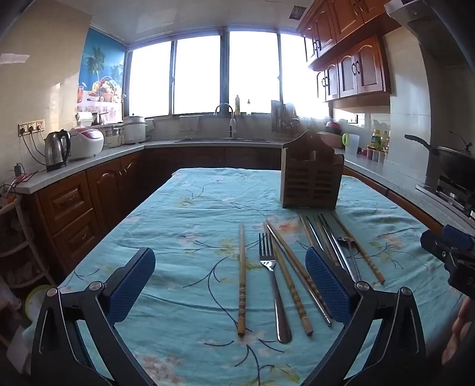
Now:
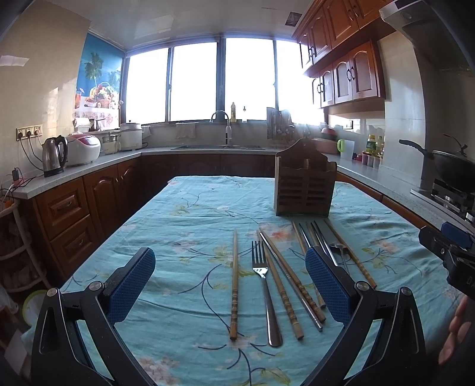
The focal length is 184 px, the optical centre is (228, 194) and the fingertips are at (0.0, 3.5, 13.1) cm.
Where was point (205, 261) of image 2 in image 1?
[211, 254]
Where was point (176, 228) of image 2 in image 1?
[181, 220]
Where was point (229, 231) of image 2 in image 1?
[235, 223]
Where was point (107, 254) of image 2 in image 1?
[109, 247]
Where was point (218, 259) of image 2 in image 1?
[225, 251]
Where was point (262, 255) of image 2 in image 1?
[269, 248]
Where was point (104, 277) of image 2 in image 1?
[107, 271]
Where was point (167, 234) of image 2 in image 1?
[172, 226]
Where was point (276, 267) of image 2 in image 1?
[284, 260]
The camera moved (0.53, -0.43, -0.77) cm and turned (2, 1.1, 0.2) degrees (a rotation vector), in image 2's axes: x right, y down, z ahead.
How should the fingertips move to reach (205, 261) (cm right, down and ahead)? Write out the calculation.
Same point in image 1: (211, 254)
Lens distortion: small
Without the rotation = (211, 254) rotated by (-2, -1.1, -0.2) degrees = (207, 261)
Parallax in x = 207 - 205 = 2 px, too small to triangulate
Depth by eye ≈ 26.4 cm
Right of the camera ≈ -3.5 cm
Down from the camera ≈ 10.1 cm
From the fingertips = (right, down, depth) - fingertips = (-3.5, 10.1, 26.4) - (0.0, 3.5, 13.1) = (-3.5, 6.6, 13.3) cm
Between the fingers? no
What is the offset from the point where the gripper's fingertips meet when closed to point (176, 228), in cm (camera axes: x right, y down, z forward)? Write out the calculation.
Same point in image 1: (181, 220)
Lens distortion: small
Without the rotation = (181, 220) rotated by (-2, -1.1, -0.2) degrees = (177, 227)
Parallax in x = 177 - 176 = 1 px, too small to triangulate
Depth by eye ≈ 35.9 cm
Right of the camera ≈ -10.6 cm
Down from the camera ≈ 6.8 cm
From the fingertips = (right, down, depth) - fingertips = (-10.6, 6.8, 35.9) - (0.0, 3.5, 13.1) = (-10.6, 3.3, 22.8) cm
Between the fingers? no
